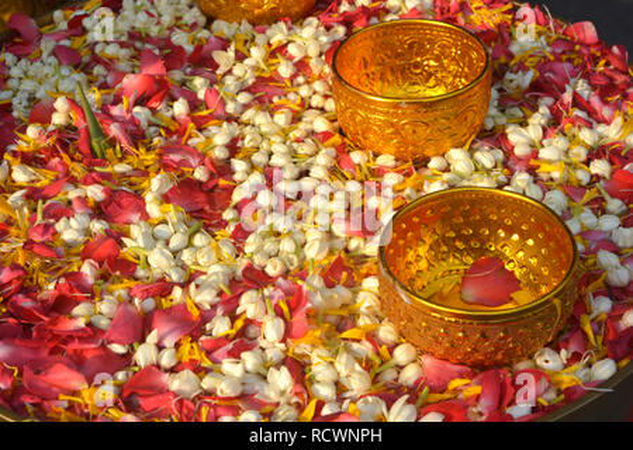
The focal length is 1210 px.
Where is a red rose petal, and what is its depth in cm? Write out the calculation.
Position in the image: (54, 380)
Endpoints: (23, 380), (86, 381)
Size in pixels = √((86 - 23)² + (381 - 380)²) = 63 px
True size ≈ 3.3 cm
Depth = focal length · true size / size in pixels = 1210 · 3.3 / 63 = 63.4 cm
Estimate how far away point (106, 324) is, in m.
0.672
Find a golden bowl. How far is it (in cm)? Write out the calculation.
Position in the image: (457, 248)
Endpoints: (379, 265), (576, 283)
Size in pixels = √((576 - 379)² + (283 - 265)²) = 198 px
True size ≈ 11.2 cm
Depth = focal length · true size / size in pixels = 1210 · 11.2 / 198 = 68.4 cm
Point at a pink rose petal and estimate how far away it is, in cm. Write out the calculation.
Position in the image: (488, 283)
Endpoints: (462, 286), (518, 280)
Size in pixels = √((518 - 462)² + (286 - 280)²) = 56 px
True size ≈ 3.2 cm
Depth = focal length · true size / size in pixels = 1210 · 3.2 / 56 = 69.1 cm
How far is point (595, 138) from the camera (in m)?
0.772
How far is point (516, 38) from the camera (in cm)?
87.2
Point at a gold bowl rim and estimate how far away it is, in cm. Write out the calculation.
Position in the image: (470, 312)
Endpoints: (379, 248), (574, 273)
Size in pixels = √((574 - 379)² + (273 - 248)²) = 197 px
True size ≈ 9.9 cm
Depth = focal length · true size / size in pixels = 1210 · 9.9 / 197 = 60.8 cm
